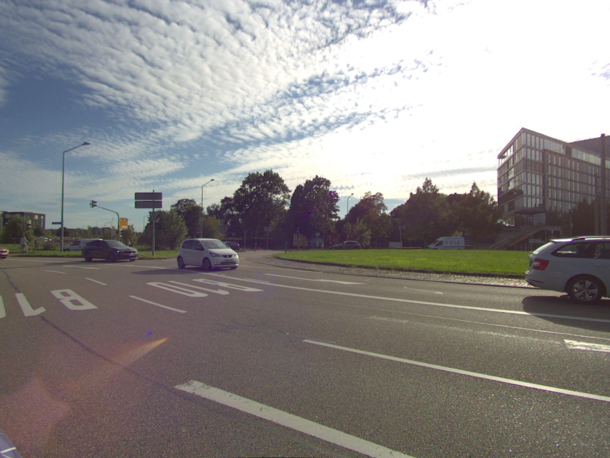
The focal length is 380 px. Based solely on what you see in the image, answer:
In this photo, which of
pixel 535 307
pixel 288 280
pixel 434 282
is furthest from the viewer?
pixel 288 280

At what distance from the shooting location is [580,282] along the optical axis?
880cm

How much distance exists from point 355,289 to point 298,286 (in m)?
1.74

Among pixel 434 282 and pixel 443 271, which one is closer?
pixel 434 282

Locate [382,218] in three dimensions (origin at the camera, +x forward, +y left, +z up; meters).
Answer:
(72.93, -14.60, 1.84)

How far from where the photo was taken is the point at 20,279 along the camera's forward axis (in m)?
14.3

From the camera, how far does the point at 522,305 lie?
8.52m

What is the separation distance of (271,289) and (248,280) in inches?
114

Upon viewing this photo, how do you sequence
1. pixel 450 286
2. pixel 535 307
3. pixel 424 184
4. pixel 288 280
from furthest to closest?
1. pixel 424 184
2. pixel 288 280
3. pixel 450 286
4. pixel 535 307

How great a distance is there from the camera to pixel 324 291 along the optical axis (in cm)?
1072

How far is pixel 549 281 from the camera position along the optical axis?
904 centimetres

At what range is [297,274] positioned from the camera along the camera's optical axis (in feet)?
51.0

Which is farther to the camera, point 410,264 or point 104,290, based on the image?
point 410,264

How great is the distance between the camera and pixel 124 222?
166ft

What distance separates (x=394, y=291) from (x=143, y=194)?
23.3 m

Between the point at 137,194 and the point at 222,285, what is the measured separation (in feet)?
64.1

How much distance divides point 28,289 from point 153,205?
1782cm

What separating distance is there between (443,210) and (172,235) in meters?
48.6

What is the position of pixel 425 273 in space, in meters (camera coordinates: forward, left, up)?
(15.04, -4.61, -1.67)

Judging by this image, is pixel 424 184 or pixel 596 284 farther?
pixel 424 184

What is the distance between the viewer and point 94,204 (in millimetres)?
42844

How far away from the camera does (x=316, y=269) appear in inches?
687

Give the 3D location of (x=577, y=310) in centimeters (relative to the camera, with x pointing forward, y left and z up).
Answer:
(802, -542, -159)
